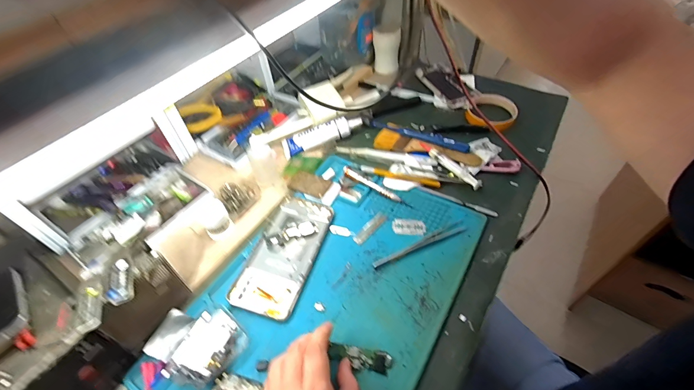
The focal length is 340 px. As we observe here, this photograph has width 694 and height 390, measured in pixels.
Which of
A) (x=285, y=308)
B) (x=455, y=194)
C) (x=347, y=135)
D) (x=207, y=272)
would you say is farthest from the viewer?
(x=347, y=135)

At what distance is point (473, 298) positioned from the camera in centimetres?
37.2

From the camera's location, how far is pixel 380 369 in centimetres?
32.8

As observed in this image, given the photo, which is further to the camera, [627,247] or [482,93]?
[627,247]

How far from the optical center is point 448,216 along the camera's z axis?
0.449m

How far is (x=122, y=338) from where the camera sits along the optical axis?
0.334 meters

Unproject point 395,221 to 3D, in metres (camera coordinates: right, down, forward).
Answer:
(0.064, 0.036, 0.446)

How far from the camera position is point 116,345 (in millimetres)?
332

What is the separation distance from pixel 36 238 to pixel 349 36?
57.5 centimetres

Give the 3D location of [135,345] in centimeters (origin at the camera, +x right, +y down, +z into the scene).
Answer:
(-21.9, 15.6, 34.6)

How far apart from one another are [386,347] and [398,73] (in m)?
0.560

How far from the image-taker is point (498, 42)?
0.876 ft

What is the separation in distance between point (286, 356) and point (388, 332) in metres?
0.110

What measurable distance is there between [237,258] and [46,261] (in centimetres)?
24.4

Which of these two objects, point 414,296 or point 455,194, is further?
point 455,194

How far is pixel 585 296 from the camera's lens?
3.629 ft

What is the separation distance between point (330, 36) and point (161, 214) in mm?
441

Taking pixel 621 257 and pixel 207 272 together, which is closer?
pixel 207 272

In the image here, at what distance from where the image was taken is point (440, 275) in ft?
1.279

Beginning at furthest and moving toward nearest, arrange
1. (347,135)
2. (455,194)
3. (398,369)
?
1. (347,135)
2. (455,194)
3. (398,369)

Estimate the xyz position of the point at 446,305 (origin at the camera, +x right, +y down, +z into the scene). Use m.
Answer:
(0.108, 0.121, 0.367)

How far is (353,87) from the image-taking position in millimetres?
659

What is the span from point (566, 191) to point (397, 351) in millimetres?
931
